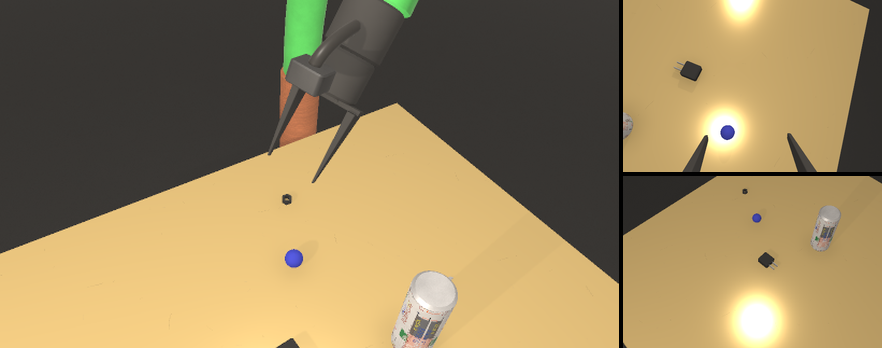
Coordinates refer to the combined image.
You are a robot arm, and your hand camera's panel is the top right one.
how far forward must the claw go to be level with the ball @ (727, 132) I'd say 5.1 in.
For the ball @ (727, 132), what's the left/right correction for the gripper? Approximately 1.3 in left.
